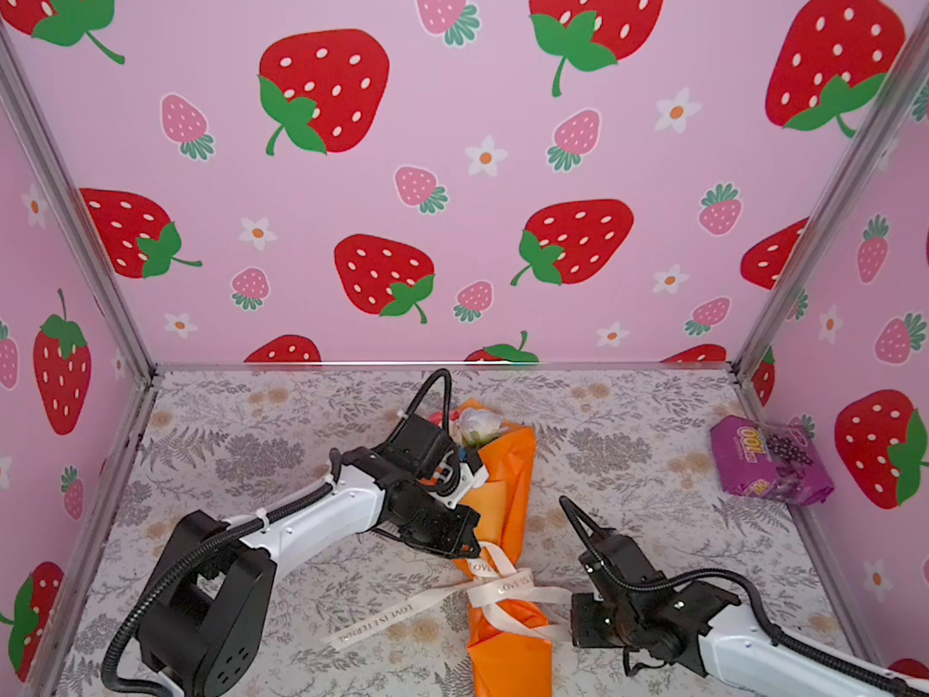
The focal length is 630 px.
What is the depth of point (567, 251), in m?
1.09
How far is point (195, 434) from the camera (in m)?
1.14
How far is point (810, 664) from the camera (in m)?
0.52
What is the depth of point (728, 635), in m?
0.57
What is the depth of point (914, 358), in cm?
86.1
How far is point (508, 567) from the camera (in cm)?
87.6
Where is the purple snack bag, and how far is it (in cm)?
(768, 461), 102.1 cm
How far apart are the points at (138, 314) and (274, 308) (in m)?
0.26
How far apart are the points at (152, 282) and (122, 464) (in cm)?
33.0
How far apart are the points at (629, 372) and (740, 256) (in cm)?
28.0
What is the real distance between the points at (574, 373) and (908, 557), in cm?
59.7
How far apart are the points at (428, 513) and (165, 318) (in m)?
0.71
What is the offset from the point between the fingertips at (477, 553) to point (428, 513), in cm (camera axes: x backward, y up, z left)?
9.9, 6.9, 7.0
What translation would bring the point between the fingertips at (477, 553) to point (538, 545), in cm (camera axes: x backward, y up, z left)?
-11.1, -1.0, -10.8
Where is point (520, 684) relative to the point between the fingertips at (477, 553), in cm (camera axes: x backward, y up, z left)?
4.0, -16.7, -5.3
